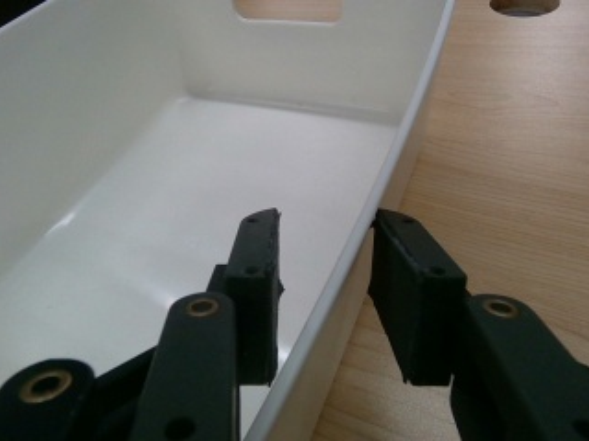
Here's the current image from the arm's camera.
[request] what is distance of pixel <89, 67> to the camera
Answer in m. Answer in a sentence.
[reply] I'd estimate 0.229 m.
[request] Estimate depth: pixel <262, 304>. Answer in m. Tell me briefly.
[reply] Approximately 0.075 m.
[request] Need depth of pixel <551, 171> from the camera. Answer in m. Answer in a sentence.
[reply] That's 0.205 m.
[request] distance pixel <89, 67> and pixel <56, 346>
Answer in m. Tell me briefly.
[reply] Estimated: 0.155 m.
